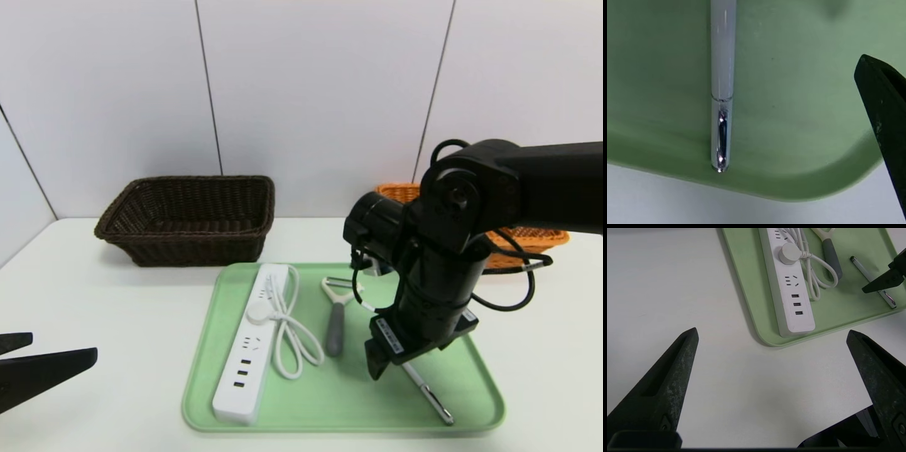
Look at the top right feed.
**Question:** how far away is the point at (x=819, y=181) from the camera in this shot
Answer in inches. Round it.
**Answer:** 8 inches

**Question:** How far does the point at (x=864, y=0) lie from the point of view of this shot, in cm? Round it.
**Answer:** 14 centimeters

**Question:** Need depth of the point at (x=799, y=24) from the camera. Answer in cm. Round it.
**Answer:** 14 centimeters

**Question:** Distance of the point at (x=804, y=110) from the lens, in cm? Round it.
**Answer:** 17 centimeters

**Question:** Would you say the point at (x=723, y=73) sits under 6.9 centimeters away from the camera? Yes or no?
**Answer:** no

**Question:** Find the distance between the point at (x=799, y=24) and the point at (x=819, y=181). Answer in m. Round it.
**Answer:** 0.10 meters

